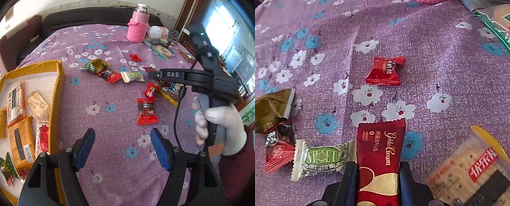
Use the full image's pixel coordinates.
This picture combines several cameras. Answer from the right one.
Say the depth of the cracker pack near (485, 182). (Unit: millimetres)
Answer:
107 mm
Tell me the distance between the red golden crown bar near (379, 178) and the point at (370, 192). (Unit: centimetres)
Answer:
0.9 cm
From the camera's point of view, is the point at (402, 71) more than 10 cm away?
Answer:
yes
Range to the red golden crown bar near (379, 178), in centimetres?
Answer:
10.5 cm
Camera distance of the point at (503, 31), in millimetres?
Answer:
193 mm
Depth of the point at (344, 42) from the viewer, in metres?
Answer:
0.236 m
